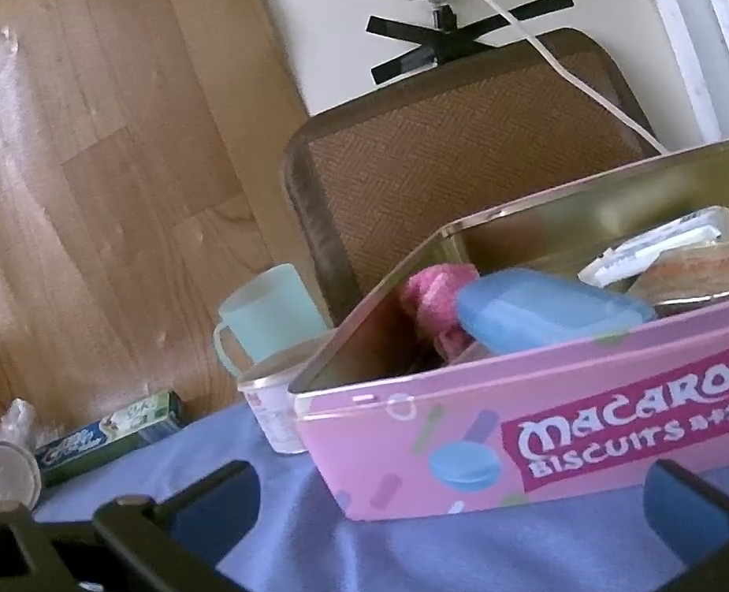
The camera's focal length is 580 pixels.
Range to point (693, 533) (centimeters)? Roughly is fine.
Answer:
9 centimeters
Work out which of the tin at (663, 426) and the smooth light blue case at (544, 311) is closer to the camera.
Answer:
the tin
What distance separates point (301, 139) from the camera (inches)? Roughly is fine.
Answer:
22 inches
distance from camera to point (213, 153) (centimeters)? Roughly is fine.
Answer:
58 centimeters
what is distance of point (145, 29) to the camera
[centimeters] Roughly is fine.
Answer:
55 centimeters
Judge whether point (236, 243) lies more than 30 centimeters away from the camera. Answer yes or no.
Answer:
yes
